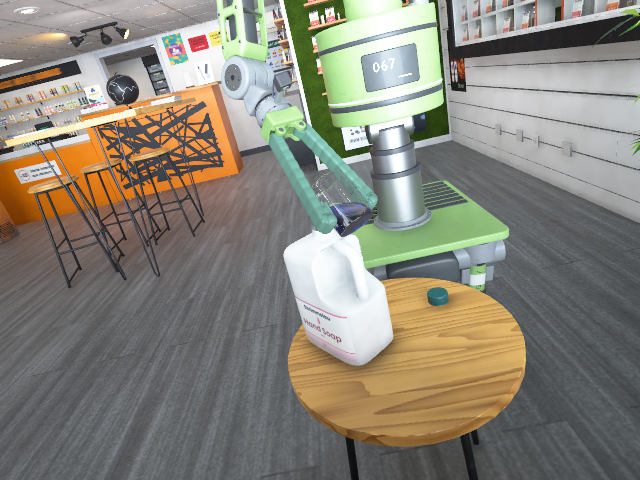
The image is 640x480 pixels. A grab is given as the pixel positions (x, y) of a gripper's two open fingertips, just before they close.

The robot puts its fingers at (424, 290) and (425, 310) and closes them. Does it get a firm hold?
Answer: No

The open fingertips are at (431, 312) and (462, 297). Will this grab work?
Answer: No

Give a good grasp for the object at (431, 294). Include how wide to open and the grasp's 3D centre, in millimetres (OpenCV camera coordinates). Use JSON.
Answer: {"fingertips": [[423, 300], [453, 297]], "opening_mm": 67, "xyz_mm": [274, 137, 899]}

